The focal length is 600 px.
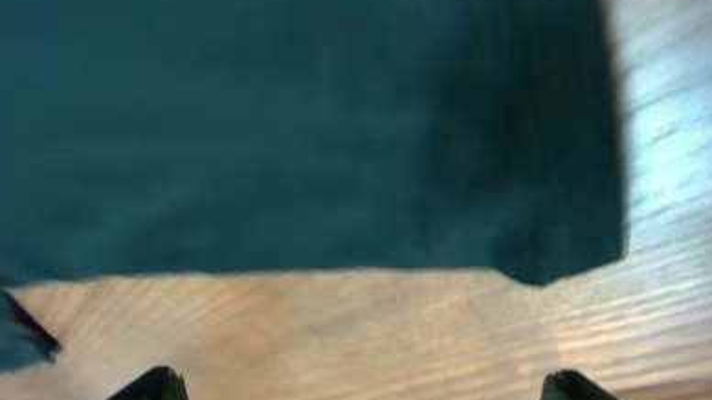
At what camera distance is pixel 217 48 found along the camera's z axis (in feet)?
0.65

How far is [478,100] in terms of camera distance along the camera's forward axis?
6.81 inches

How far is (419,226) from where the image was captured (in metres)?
0.21

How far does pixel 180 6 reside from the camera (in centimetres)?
19.3

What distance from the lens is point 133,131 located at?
0.792ft

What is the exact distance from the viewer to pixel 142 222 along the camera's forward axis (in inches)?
11.15

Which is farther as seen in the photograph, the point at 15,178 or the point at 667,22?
the point at 15,178

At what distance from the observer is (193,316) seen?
12.79 inches

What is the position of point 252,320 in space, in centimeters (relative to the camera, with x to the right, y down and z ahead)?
(-5.2, 6.1, 30.4)

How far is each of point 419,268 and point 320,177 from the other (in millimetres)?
52

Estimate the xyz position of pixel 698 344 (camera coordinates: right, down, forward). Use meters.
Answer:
(0.116, 0.049, 0.201)

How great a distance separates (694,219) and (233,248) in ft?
0.59

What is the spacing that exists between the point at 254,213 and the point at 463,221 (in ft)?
0.29

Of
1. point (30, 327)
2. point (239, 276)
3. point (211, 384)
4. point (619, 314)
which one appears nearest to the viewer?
point (619, 314)

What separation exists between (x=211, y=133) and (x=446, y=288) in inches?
4.26

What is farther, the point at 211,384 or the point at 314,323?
the point at 211,384

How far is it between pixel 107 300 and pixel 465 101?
0.27 meters

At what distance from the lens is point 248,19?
18.6 centimetres

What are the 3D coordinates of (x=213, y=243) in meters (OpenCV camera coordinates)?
(-0.064, 0.019, 0.270)

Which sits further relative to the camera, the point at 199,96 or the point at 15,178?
the point at 15,178

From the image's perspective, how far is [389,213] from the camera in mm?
216

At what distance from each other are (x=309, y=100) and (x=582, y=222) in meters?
0.10

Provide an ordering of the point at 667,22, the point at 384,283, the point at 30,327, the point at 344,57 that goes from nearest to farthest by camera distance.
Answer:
1. the point at 667,22
2. the point at 344,57
3. the point at 384,283
4. the point at 30,327
